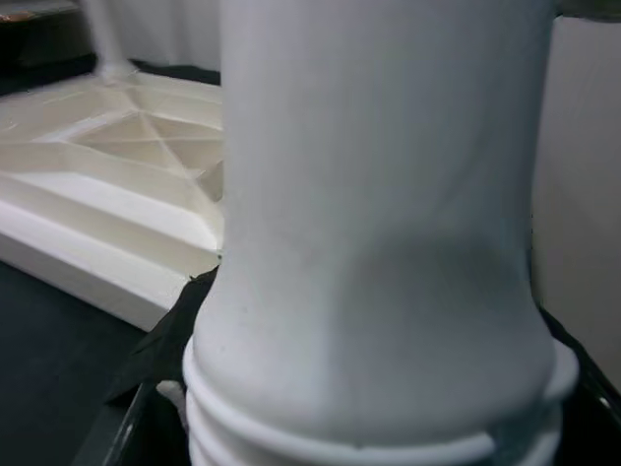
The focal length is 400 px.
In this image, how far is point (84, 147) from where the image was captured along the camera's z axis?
360 mm

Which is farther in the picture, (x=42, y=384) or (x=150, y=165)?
(x=150, y=165)

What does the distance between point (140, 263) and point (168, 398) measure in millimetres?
216

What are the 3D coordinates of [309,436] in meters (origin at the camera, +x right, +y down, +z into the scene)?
(0.000, 0.026, 0.051)

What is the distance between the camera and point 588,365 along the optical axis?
6.6cm

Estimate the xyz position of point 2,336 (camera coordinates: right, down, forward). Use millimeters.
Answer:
(-174, 58, 228)

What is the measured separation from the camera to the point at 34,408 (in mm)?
194

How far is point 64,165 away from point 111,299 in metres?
0.193

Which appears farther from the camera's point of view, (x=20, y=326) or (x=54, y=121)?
(x=54, y=121)

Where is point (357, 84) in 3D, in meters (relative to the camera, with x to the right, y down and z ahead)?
(0.006, -0.019, 0.050)

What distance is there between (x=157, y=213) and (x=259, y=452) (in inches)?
11.05

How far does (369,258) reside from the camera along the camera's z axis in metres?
0.054

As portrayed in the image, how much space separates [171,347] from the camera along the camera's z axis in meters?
0.067

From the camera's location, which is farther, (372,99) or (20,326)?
(20,326)

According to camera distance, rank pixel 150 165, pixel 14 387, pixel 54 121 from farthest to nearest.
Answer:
pixel 54 121 > pixel 150 165 > pixel 14 387

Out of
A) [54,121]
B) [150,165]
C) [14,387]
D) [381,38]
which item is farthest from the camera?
[54,121]

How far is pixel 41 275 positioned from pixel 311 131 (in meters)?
0.277

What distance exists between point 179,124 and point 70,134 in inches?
4.24

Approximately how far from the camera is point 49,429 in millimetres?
186

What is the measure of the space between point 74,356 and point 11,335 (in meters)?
0.044

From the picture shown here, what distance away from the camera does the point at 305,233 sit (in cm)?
5.6

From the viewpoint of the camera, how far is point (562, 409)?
0.065 metres

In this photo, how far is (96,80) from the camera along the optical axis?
495 mm
